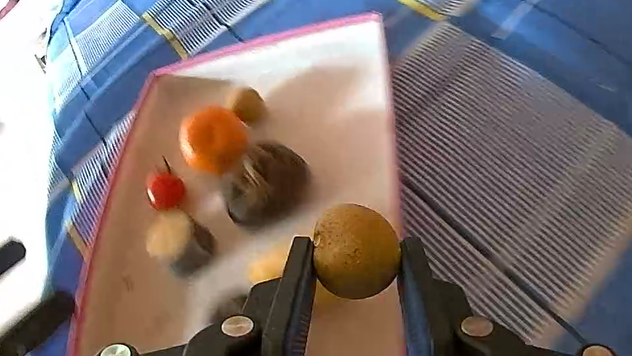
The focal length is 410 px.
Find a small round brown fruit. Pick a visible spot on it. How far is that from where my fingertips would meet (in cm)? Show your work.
Where the fingertips would meet: pixel (358, 251), depth ≈ 12.9 cm
Small round brown fruit: pixel (357, 251), depth ≈ 10.2 cm
Ahead = object depth − fingertip depth = 10.2 − 12.9 = -2.7 cm
Right of the fingertips ≈ -0.1 cm
Down from the fingertips ≈ -0.8 cm
Total distance = √(ahead² + right² + down²) = √((-2.7)² + (-0.1)² + (-0.8)²) = 2.8 cm
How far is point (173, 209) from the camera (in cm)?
23.4
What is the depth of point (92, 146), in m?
0.312
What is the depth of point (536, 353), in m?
0.067
